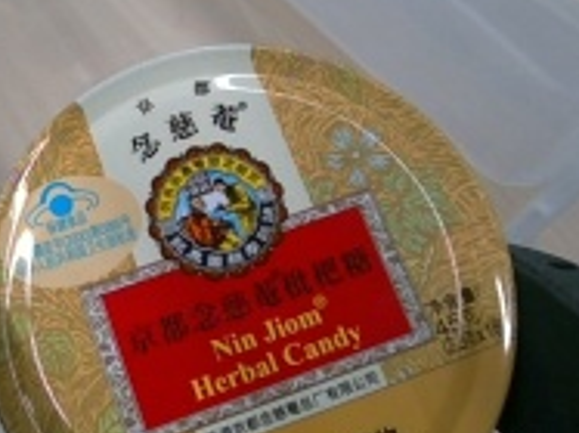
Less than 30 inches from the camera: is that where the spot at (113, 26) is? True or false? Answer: True
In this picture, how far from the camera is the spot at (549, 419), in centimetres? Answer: 8.8 centimetres
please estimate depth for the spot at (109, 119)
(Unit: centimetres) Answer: 8.5 centimetres
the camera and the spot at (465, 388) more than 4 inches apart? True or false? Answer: False
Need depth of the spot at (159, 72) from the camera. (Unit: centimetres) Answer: 8.7 centimetres
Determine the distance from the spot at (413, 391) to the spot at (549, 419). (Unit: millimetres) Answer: 17 millimetres
